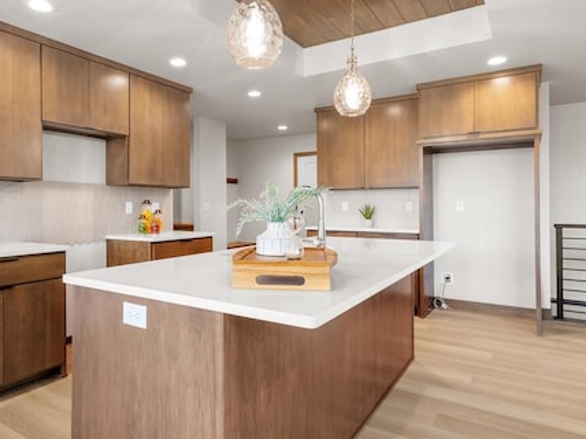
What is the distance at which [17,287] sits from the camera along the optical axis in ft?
7.92

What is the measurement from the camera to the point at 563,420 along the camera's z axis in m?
2.49

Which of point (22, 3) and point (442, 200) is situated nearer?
point (22, 3)

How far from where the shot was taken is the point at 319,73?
3848mm

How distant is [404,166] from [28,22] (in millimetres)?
3727

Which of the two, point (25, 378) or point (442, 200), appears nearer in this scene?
point (25, 378)

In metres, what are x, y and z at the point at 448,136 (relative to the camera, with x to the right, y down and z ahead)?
(1.43, -0.79, 4.16)

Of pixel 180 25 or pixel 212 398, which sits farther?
pixel 180 25

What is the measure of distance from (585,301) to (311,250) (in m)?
4.52

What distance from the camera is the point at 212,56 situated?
333 centimetres

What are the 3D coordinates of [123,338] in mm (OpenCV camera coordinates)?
(-575, 402, 1404)

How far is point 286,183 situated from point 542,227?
3.94m

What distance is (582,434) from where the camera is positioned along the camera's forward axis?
2.35 m

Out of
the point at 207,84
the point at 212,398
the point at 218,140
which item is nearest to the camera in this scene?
the point at 212,398

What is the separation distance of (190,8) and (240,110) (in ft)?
8.81

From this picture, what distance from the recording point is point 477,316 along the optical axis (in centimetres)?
455

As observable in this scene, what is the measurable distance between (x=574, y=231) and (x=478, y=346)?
2.35 m

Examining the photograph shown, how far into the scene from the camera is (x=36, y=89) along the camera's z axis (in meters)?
2.79

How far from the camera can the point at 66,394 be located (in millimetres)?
2478

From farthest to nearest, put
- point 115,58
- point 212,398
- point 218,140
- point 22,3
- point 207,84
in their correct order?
1. point 218,140
2. point 207,84
3. point 115,58
4. point 22,3
5. point 212,398

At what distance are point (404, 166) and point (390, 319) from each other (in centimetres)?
243

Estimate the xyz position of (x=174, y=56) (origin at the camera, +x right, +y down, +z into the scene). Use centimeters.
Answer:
(-95, -130, 329)

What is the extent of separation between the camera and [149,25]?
270 centimetres
